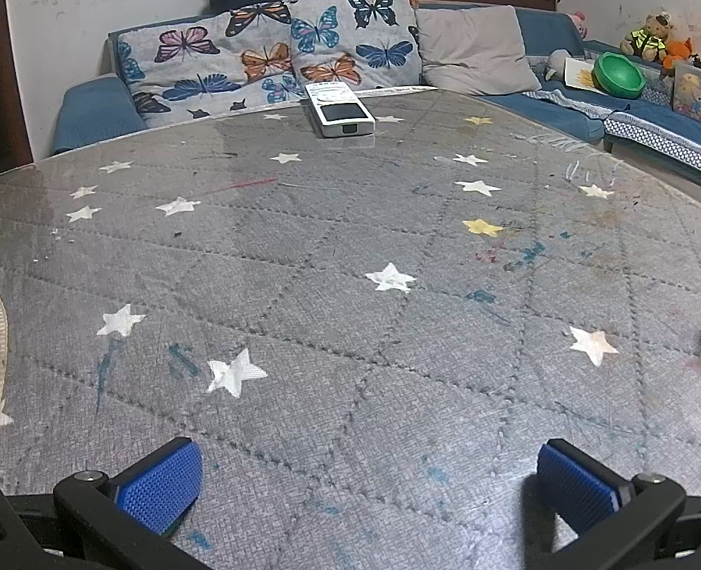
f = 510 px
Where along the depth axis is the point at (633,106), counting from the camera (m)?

Depth: 1.966 metres.

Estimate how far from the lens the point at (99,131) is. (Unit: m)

Somewhere near 1.054 metres.

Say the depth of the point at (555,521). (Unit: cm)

Roughly 12.7 centimetres.

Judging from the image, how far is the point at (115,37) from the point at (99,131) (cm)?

Best guess: 73.8 centimetres.

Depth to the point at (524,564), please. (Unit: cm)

Its depth is about 11.7 centimetres.

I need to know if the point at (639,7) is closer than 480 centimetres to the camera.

Yes

